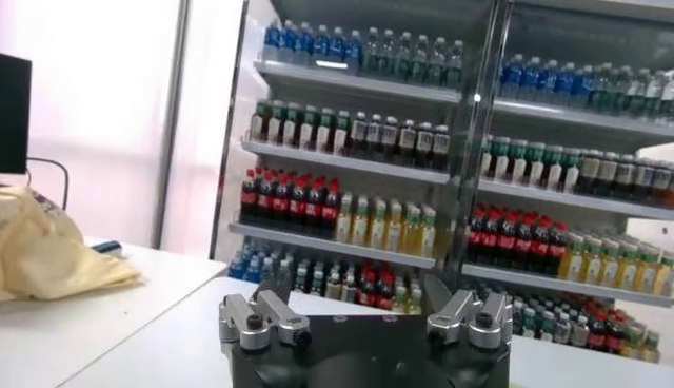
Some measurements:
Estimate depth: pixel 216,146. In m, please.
2.27 m.
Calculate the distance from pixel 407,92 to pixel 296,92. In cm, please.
Best guess: 59 cm.
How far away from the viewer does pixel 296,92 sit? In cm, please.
The camera is 176 cm from pixel 296,92.
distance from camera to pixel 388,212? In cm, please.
About 154 cm from the camera.
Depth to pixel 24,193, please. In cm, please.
Close to 49 cm.
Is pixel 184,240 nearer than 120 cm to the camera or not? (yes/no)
no
